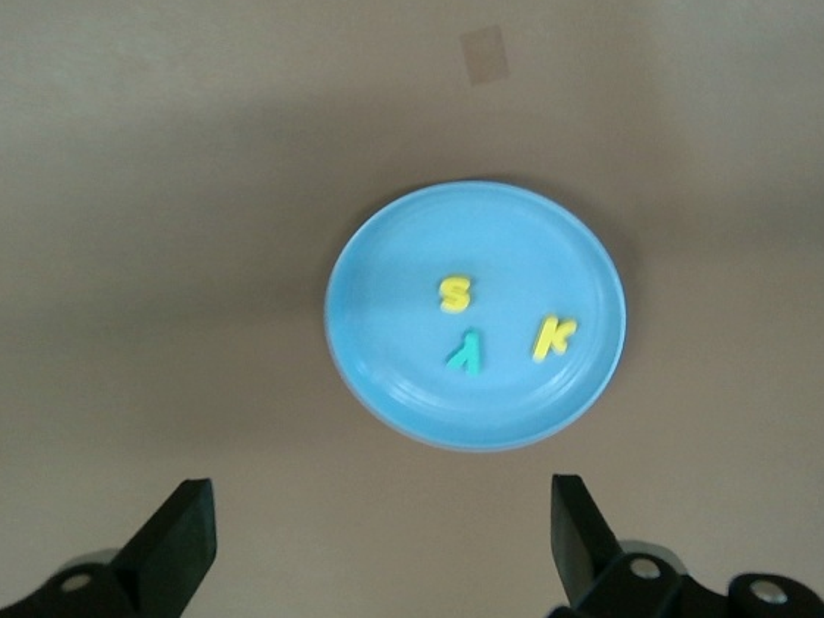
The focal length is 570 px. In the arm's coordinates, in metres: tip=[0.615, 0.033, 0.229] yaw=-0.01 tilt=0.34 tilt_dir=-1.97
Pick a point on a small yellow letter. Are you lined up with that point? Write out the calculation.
Small yellow letter: pixel (454, 288)
Going straight down, the gripper lands at: (450, 231)
Gap right in the image ~ 0.002 m
Gap up in the image ~ -0.039 m
Image right, in the arm's axes = (cos(yaw), sin(yaw)) = (cos(-0.01), sin(-0.01)) = (1.000, -0.010)
Image up, in the arm's axes = (-sin(yaw), cos(yaw)) = (0.010, 1.000)
Move = gap right * image right + gap up * image up = 0.002 * (1.000, -0.010) + (-0.039) * (0.010, 1.000) = (0.002, -0.039) m
New position = tip + move = (0.615, 0.033) + (0.002, -0.039) = (0.617, -0.006) m
Distance to move = sqrt(0.002**2 + (-0.039)**2) = 0.039 m
Lined up (within 0.02 m)? 0.039 >= 0.02, so no
